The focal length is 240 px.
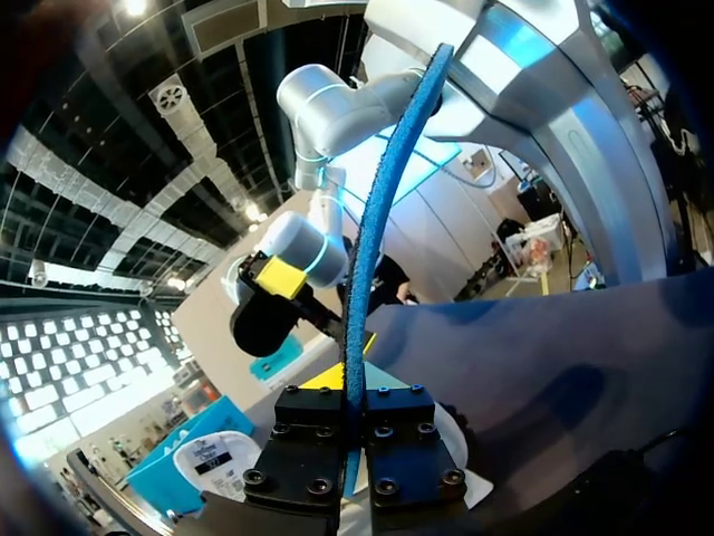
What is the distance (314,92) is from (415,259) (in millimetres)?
2134

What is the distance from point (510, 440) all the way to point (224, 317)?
2.569 metres

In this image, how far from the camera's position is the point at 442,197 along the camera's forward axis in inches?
94.35

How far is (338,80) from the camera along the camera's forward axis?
12.30 inches

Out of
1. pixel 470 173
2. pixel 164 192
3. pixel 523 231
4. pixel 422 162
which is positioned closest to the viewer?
pixel 422 162

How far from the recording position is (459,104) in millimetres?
366

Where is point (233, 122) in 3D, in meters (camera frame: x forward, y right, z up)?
(3.615, -2.481, 3.088)

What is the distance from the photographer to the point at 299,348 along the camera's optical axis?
1645 millimetres

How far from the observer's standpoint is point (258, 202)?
19.731 ft

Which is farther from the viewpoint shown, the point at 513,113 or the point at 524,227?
the point at 524,227

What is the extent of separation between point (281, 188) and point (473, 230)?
5.328 meters

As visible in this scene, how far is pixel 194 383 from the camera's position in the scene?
3.152 m

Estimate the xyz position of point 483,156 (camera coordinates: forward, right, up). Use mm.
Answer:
(2425, 1638, 1491)

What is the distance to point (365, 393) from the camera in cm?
8.1

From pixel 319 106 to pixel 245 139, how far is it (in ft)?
17.675

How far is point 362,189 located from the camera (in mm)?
1877

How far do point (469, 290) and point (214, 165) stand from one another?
17.072 ft

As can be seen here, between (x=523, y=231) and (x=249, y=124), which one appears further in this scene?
(x=249, y=124)

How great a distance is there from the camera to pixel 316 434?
64 millimetres

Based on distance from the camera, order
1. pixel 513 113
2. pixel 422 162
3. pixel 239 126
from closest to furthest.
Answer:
pixel 513 113, pixel 422 162, pixel 239 126

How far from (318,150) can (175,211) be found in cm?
601.5

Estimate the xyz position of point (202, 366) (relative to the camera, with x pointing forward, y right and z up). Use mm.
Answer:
(2155, -1764, -1074)

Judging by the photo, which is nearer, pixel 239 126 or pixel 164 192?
pixel 164 192
